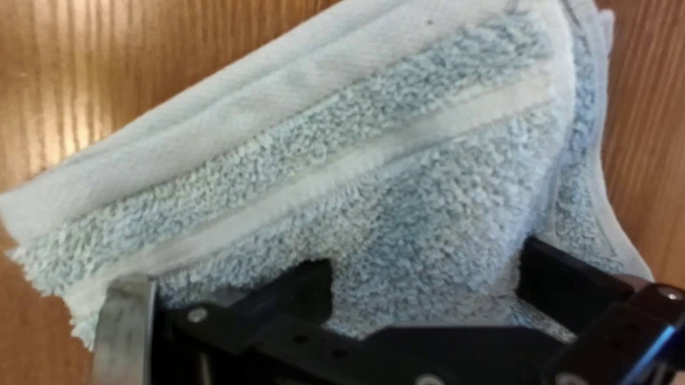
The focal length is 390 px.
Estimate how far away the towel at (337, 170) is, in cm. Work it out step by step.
Physical span ≈ 17.3 cm
Opposite edges: (38, 176), (601, 165)
Span in pixels = √((601 - 38)² + (176 - 165)²) = 563 px
Depth = focal length · physical span / span in pixels = 390 · 17.3 / 563 = 12.0 cm
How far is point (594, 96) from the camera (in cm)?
12.5
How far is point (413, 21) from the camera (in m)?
0.110
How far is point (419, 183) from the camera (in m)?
0.121
